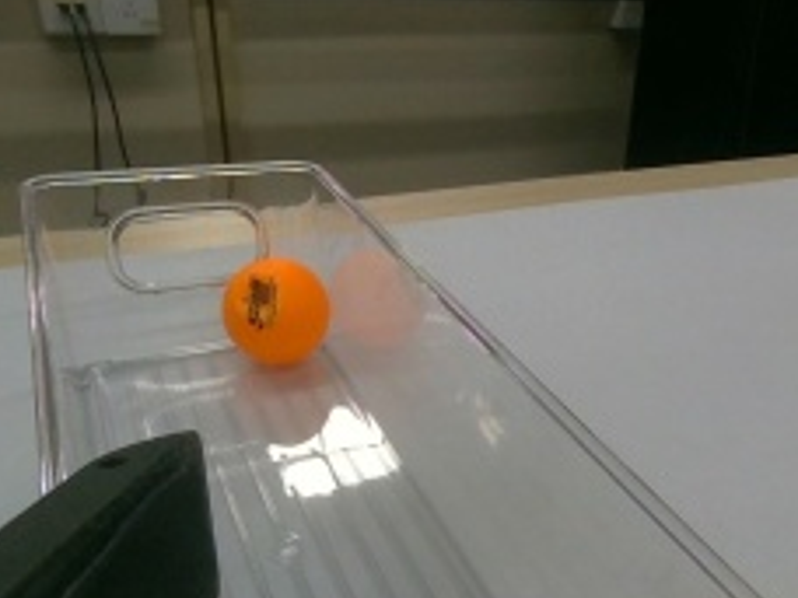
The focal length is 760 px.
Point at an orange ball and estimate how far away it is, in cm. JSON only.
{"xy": [274, 299], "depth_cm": 27.9}
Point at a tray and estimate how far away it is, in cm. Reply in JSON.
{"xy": [449, 550], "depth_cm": 22.9}
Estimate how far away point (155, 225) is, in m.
0.293
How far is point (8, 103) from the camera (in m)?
1.221
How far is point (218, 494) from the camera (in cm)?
24.2
